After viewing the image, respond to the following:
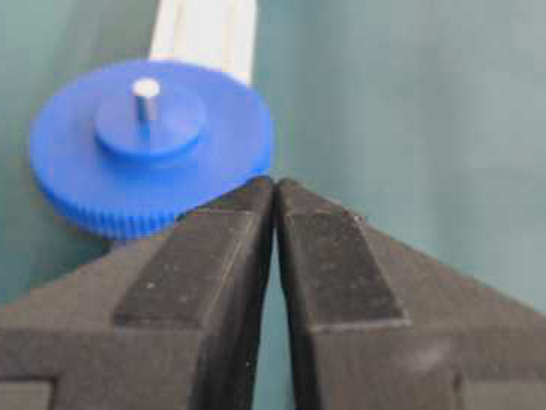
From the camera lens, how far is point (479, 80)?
0.545 meters

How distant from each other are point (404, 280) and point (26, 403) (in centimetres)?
4.6

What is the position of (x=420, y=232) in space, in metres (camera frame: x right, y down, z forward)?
(0.070, 0.013, 0.455)

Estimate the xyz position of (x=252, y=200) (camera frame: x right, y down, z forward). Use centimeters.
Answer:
(-0.3, -0.1, 14.6)

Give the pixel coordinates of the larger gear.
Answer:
(150,156)

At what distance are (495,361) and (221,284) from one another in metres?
0.032

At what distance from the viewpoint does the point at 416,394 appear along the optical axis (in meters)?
0.089

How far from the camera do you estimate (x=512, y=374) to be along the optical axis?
0.089 m

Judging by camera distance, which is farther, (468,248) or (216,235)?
(468,248)

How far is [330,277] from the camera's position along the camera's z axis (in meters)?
0.111

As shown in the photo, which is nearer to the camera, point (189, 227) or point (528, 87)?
point (189, 227)

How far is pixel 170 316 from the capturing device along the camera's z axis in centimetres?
9.8

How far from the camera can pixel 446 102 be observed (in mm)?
530

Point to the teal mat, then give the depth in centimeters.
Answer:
(513, 138), 50.9 centimeters

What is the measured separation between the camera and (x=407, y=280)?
10.9 cm

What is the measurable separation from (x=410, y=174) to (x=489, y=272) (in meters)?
0.074

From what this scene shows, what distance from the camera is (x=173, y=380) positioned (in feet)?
0.290

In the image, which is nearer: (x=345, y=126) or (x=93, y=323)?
(x=93, y=323)

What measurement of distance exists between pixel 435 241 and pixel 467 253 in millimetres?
16
